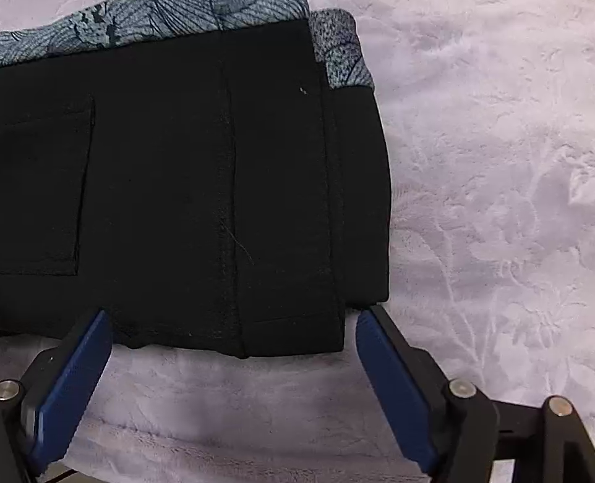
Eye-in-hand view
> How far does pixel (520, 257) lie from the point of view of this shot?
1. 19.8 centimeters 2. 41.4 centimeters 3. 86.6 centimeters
1. 19.8 centimeters
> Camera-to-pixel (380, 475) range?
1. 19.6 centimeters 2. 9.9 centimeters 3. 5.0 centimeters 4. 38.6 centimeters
1. 19.6 centimeters
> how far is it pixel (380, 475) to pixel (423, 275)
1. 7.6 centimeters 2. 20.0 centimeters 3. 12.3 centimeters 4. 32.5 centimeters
3. 12.3 centimeters
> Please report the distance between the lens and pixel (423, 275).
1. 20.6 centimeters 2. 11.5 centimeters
1. 20.6 centimeters
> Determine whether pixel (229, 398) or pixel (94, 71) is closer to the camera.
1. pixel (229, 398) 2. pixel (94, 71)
2. pixel (94, 71)
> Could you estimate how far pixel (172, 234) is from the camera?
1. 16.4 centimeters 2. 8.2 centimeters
1. 16.4 centimeters
